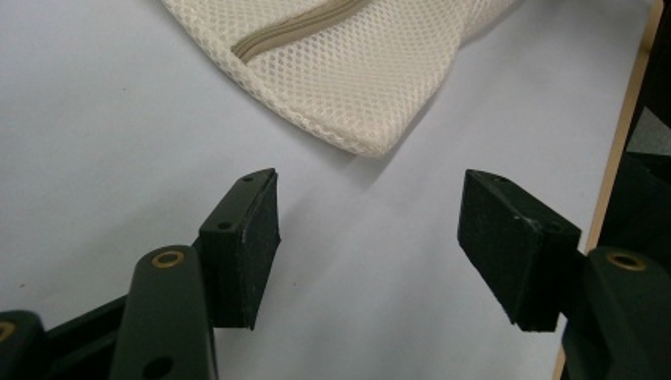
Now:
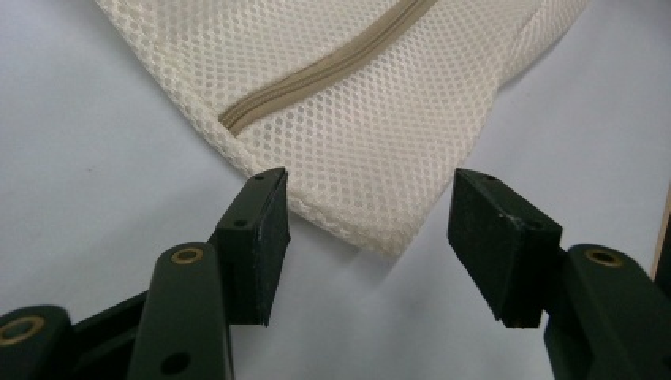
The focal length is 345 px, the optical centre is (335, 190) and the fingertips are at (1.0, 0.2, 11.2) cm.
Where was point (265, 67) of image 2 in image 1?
[267, 10]
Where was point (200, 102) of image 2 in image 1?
[215, 36]
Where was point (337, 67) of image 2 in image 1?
[328, 14]
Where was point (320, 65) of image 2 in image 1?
[313, 13]
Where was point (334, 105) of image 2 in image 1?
[327, 45]
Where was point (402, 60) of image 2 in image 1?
[383, 13]
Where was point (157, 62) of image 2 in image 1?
[178, 3]
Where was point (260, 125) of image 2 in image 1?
[266, 56]
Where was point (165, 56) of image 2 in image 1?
out of view
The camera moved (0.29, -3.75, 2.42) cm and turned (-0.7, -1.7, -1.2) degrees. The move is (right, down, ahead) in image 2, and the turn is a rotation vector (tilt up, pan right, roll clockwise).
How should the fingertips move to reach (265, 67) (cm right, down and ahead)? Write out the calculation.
Same point in image 1: (267, 10)
Lens distortion: small
Corrected for the turn = (267, 10) rotated by (0.7, 1.7, 1.2) degrees = (281, 4)
Parallax in y = 4 - 67 = -63 px
Pixels from centre = 4 - 190 = -186 px
Depth = (focal length * move down - pixels from centre * move ahead) / parallax = (345 * (-3.75) - (-186) * 2.42) / (-63) = (-1293.75 - (-450.12)) / (-63) = -843.63 / (-63) = 13.4 cm
Right of the camera = (x - centre x) * depth / focal length = (265 - 335) * 13.4 / 345 = -2.7 cm
Down from the camera = (y - centre y) * depth / focal length = (67 - 190) * 13.4 / 345 = -4.8 cm
From the fingertips = (right, down, depth) - fingertips = (-2.7, -4.8, 13.4) - (1.0, 0.2, 11.2) = (-3.7, -5.0, 2.2) cm
Is that point where the fingertips would close? no
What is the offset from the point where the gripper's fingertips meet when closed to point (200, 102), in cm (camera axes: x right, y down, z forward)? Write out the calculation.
Same point in image 1: (215, 36)
Lens distortion: small
Corrected for the turn = (215, 36) rotated by (0.7, 1.7, 1.2) degrees = (229, 30)
Parallax in y = 30 - 102 = -72 px
Pixels from centre = 30 - 190 = -160 px
Depth = (focal length * move down - pixels from centre * move ahead) / parallax = (345 * (-3.75) - (-160) * 2.42) / (-72) = (-1293.75 - (-387.2)) / (-72) = -906.55 / (-72) = 12.6 cm
Right of the camera = (x - centre x) * depth / focal length = (200 - 335) * 12.6 / 345 = -4.9 cm
Down from the camera = (y - centre y) * depth / focal length = (102 - 190) * 12.6 / 345 = -3.2 cm
From the fingertips = (right, down, depth) - fingertips = (-4.9, -3.2, 12.6) - (1.0, 0.2, 11.2) = (-5.9, -3.4, 1.4) cm
Is that point where the fingertips would close? no
